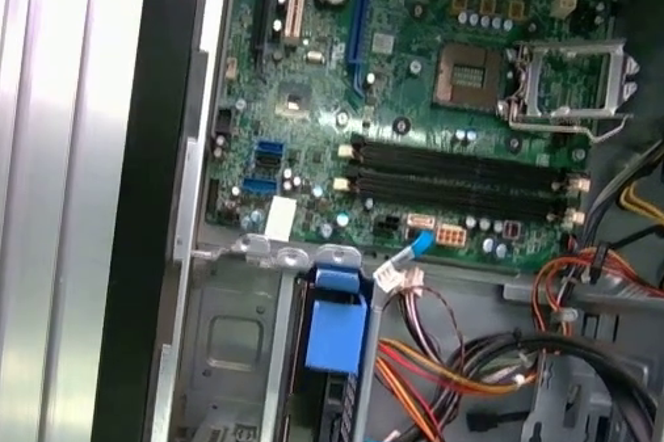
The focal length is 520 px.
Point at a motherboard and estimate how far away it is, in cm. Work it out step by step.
Location: (395, 105)
Opposite edges: (222, 83), (617, 128)
Apparent span = √((617 − 222)² + (128 − 83)²) = 398 px
Actual span ≈ 25.3 cm
Distance = focal length × actual span / apparent span = 520 × 25.3 / 398 = 33.1 cm
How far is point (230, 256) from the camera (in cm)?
21.1
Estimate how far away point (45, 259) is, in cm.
35.9
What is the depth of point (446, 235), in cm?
33.4
